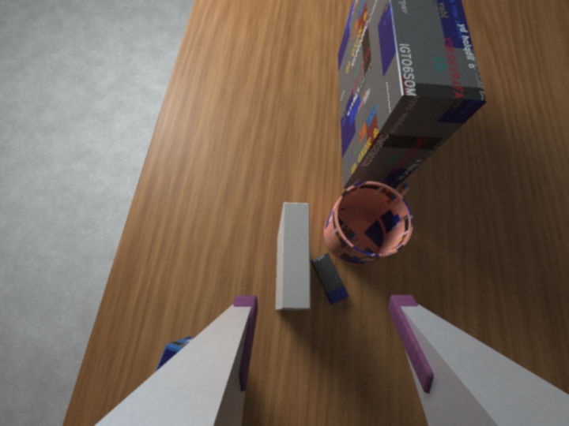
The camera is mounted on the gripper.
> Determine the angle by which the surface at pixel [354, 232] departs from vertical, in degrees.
90
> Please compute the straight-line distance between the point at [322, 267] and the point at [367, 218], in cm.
8.3
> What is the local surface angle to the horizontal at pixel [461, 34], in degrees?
0
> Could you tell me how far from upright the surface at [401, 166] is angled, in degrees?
0
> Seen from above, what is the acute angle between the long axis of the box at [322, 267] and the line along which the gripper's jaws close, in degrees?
66
